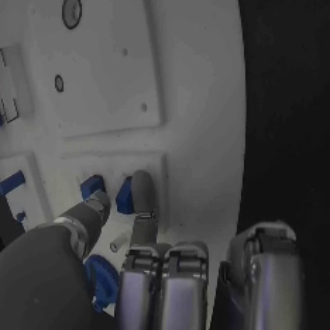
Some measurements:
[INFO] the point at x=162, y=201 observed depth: 5.5in
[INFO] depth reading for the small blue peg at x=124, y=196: 5.3in
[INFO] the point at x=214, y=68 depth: 4.3in
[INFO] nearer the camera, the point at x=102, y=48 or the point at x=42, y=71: the point at x=102, y=48
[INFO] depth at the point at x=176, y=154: 5.3in
